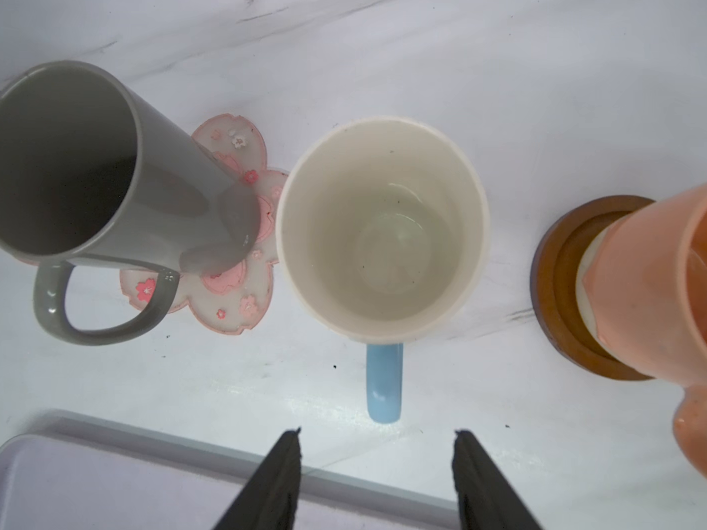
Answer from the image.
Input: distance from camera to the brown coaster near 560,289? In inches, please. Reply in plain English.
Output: Seen from the camera, the brown coaster near 560,289 lies at a depth of 8in.
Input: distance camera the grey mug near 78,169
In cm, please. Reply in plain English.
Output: The camera is separated from the grey mug near 78,169 by 18cm.
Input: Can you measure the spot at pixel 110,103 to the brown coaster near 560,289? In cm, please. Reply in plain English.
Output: The distance from the spot at pixel 110,103 to the brown coaster near 560,289 is 26cm.
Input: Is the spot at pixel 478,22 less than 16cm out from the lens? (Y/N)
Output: N
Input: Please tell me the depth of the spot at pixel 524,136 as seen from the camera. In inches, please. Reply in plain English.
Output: The estimated depth of the spot at pixel 524,136 from the camera is 9in.
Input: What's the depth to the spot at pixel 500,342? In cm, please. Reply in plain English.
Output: In camera coordinates, the spot at pixel 500,342 has a depth of 22cm.
